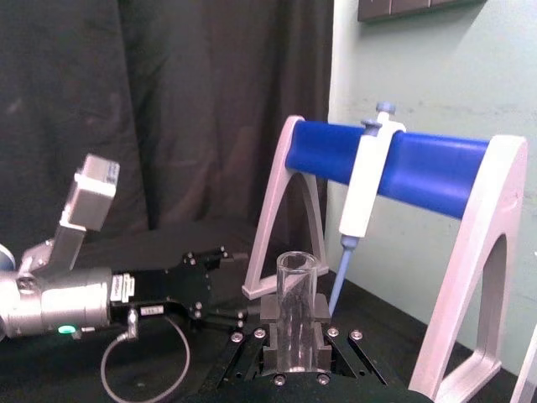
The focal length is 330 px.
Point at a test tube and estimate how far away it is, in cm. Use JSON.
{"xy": [291, 281], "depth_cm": 14.1}
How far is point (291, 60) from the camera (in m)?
0.790
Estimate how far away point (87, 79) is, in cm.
59.8
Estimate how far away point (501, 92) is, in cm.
59.4
